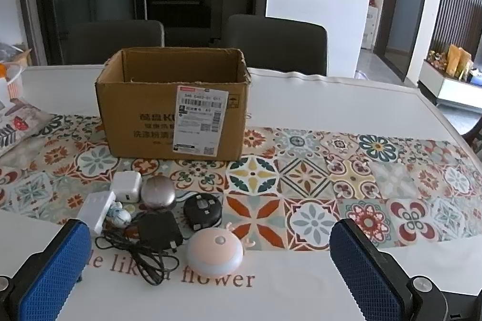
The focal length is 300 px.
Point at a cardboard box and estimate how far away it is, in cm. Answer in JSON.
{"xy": [140, 86], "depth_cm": 41.3}
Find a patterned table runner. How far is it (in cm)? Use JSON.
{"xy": [406, 191], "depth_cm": 44.2}
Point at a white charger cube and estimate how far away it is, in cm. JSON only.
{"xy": [127, 183], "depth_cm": 42.2}
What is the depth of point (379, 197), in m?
0.435
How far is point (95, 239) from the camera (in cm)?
36.9
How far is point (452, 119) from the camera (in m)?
2.043
